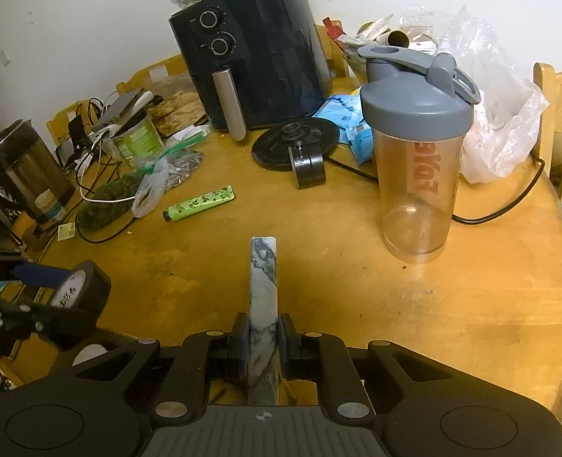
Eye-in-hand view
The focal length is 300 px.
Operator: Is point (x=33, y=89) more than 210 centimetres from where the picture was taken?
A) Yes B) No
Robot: B)
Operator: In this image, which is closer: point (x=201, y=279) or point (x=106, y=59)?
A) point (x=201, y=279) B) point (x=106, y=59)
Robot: A)
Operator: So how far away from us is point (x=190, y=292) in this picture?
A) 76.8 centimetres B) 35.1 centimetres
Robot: B)
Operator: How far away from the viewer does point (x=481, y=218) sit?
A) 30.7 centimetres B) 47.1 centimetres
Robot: A)
